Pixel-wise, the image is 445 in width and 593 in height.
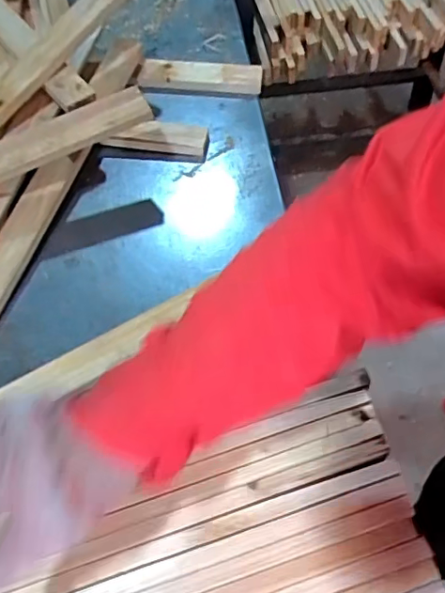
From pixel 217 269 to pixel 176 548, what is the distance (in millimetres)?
289

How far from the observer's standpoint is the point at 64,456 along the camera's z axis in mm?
288

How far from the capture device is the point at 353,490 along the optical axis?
0.415 m

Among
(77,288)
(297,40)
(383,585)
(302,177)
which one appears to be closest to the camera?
(383,585)

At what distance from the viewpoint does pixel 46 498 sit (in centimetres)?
28.1

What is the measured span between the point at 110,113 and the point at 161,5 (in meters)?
0.392

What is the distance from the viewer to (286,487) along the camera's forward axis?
1.373 ft

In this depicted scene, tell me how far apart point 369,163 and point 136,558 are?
319mm

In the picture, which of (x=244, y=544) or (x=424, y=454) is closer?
(x=244, y=544)

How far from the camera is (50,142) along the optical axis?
0.566 meters

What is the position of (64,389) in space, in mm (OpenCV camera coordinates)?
(-144, 85, 490)

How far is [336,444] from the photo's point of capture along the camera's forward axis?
1.429ft

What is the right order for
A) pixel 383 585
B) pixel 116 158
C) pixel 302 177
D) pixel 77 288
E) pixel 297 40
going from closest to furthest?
pixel 383 585 → pixel 77 288 → pixel 116 158 → pixel 297 40 → pixel 302 177

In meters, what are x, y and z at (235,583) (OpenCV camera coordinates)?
(0.009, 0.206, 0.383)

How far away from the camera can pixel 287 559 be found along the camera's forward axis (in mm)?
390

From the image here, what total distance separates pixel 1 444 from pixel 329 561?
0.250 meters

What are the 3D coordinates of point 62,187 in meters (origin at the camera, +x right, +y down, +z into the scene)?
(-0.185, -0.126, 0.621)

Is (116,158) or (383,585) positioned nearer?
(383,585)

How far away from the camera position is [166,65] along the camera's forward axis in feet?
2.455

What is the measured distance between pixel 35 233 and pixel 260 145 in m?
0.298

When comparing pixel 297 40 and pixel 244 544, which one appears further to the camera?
pixel 297 40

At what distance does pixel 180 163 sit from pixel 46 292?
231 millimetres

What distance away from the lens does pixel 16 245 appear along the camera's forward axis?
581mm
